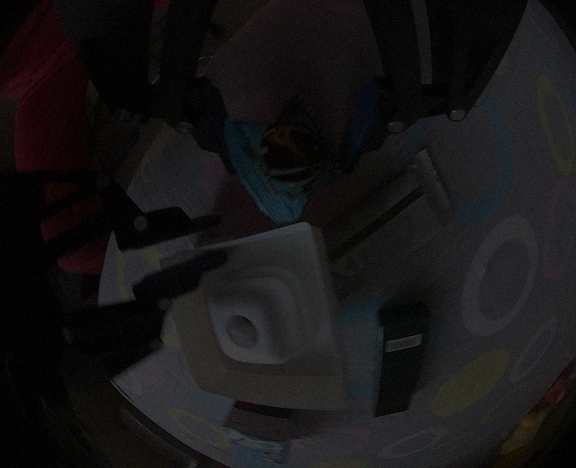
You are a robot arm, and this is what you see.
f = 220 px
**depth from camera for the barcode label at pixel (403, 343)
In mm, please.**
114 mm

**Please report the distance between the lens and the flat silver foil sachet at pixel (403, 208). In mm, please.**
104 mm

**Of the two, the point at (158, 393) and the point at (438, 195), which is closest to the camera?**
the point at (438, 195)

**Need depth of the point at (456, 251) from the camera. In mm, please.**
114 mm

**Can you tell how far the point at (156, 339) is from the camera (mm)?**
95 mm

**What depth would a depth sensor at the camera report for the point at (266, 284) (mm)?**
103 mm

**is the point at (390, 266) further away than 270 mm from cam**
no

